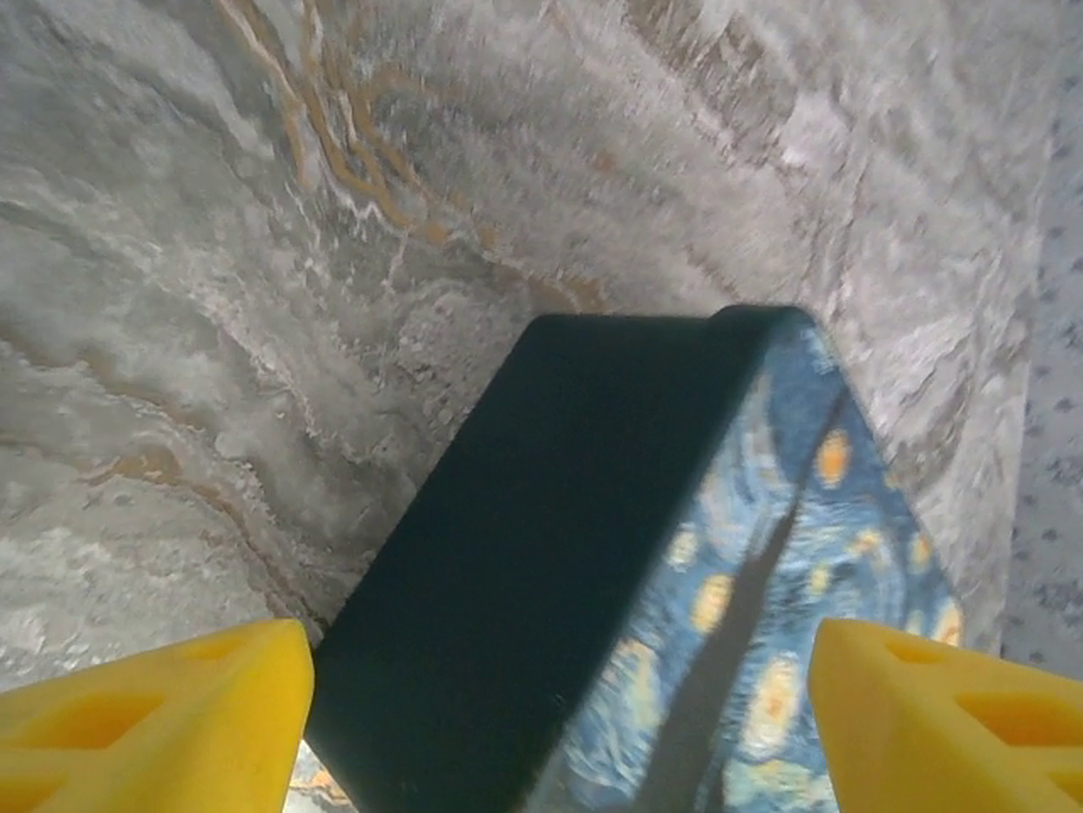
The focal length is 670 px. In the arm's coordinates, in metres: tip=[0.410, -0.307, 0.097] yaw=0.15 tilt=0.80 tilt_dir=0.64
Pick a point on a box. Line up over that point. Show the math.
Box: at (574, 559)
Going straight down, the gripper lands at: (328, 537)
Offset right in the image ≈ 0.021 m
Offset up in the image ≈ 0.005 m, after correcting for the viewing angle (in raw pixels, the point is below the landing spot)
Image right, in the arm's axes = (cos(yaw), sin(yaw)) = (cos(0.15), sin(0.15)) = (0.989, 0.149)
Image up, in the arm's axes = (-sin(yaw), cos(yaw)) = (-0.149, 0.989)
Move = offset right * image right + offset up * image up = 0.021 * (0.989, 0.149) + 0.005 * (-0.149, 0.989) = (0.020, 0.008) m
Target = tip + move = (0.410, -0.307) + (0.020, 0.008) = (0.430, -0.299) m
Length of the move = sqrt(0.020^2 + 0.008^2) = 0.022 m
Already lined up (within 0.02 m)? 0.022 >= 0.02, so no
